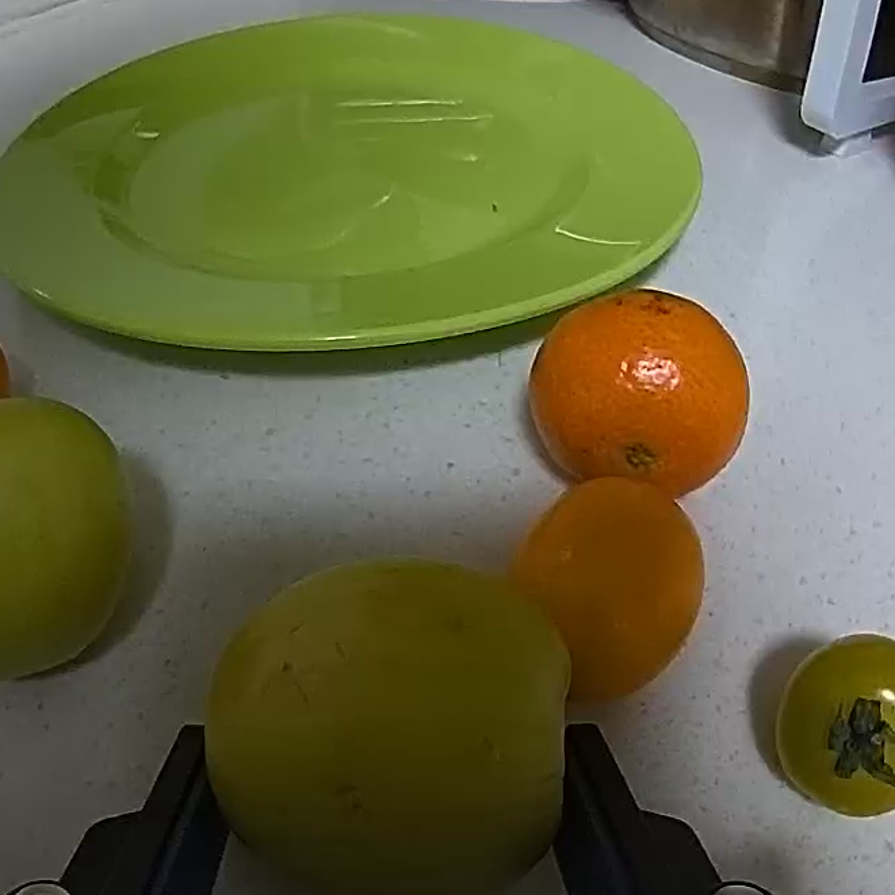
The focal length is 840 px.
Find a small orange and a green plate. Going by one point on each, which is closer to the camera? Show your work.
Small orange: pixel (614, 584), depth ≈ 12.1 cm
Green plate: pixel (336, 184), depth ≈ 23.6 cm
Comparison: 12.1 < 23.6
Closer: small orange
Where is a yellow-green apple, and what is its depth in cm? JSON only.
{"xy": [387, 726], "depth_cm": 8.7}
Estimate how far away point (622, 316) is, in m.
0.144
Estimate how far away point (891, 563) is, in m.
0.154
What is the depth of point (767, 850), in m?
0.119
